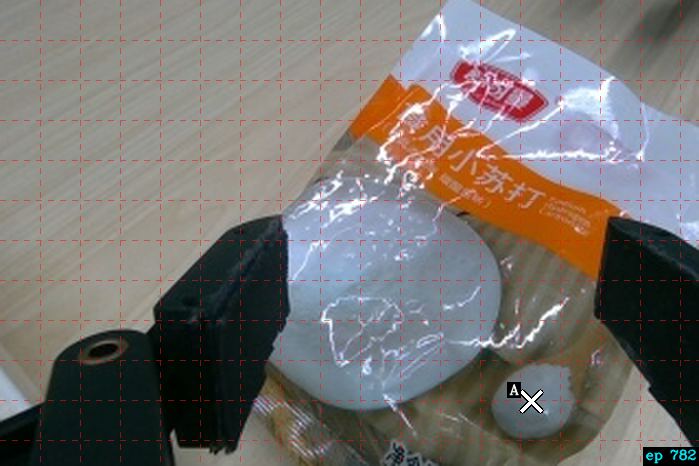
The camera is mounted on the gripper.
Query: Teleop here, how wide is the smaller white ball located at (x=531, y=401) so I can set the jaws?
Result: 2.6 centimetres
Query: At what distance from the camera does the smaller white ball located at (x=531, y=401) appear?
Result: 14.3 centimetres
